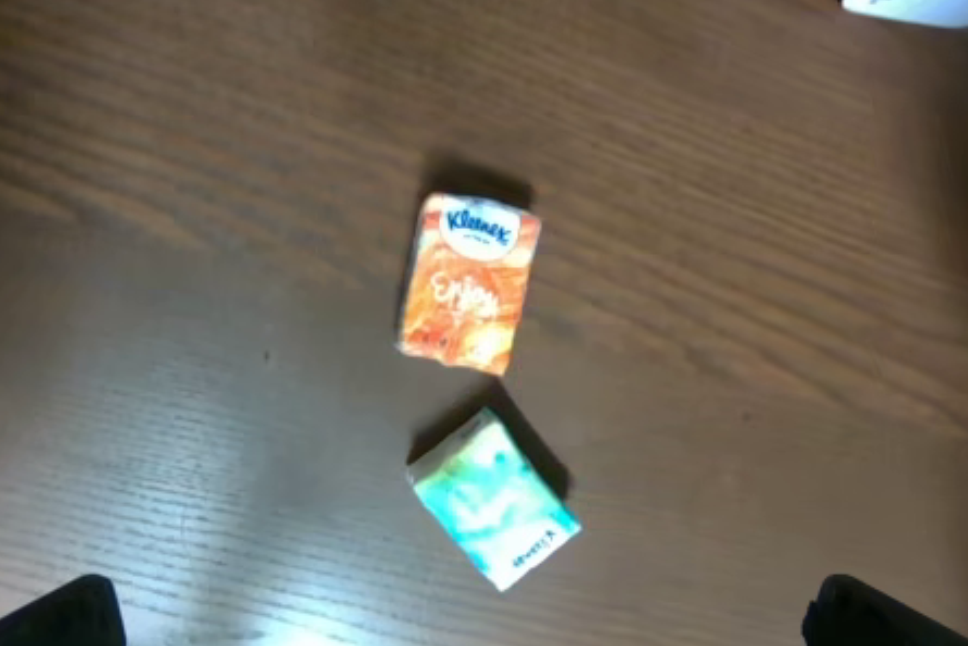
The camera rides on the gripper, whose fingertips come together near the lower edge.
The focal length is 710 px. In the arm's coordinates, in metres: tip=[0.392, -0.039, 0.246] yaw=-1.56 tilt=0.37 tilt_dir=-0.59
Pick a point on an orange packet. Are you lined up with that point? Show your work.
Orange packet: at (479, 235)
Where the gripper would land: (345, 359)
Gap right in the picture ≈ 0.057 m
Gap up in the picture ≈ 0.058 m
Picture right, in the arm's axes = (cos(yaw), sin(yaw)) = (cos(-1.56), sin(-1.56)) = (0.011, -1.000)
Picture up, in the arm's axes = (-sin(yaw), cos(yaw)) = (1.000, 0.011)
Move = gap right · picture right + gap up · picture up = 0.057 · (0.011, -1.000) + 0.058 · (1.000, 0.011) = (0.059, -0.056) m
Target = tip + move = (0.392, -0.039) + (0.059, -0.056) = (0.451, -0.095) m
Distance to move = √(0.059² + (-0.056)²) = 0.081 m
Lined up (within 0.02 m)? 0.081 ≥ 0.02, so no
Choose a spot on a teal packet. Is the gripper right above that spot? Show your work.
Teal packet: at (503, 516)
Where the gripper would land: (345, 359)
Gap right in the picture ≈ 0.070 m
Gap up in the picture ≈ -0.072 m
Picture right, in the arm's axes = (cos(yaw), sin(yaw)) = (cos(-1.56), sin(-1.56)) = (0.011, -1.000)
Picture up, in the arm's axes = (-sin(yaw), cos(yaw)) = (1.000, 0.011)
Move = gap right · picture right + gap up · picture up = 0.070 · (0.011, -1.000) + (-0.072) · (1.000, 0.011) = (-0.071, -0.071) m
Target = tip + move = (0.392, -0.039) + (-0.071, -0.071) = (0.321, -0.110) m
Distance to move = √((-0.071)² + (-0.071)²) = 0.100 m
Lined up (within 0.02 m)? 0.100 ≥ 0.02, so no
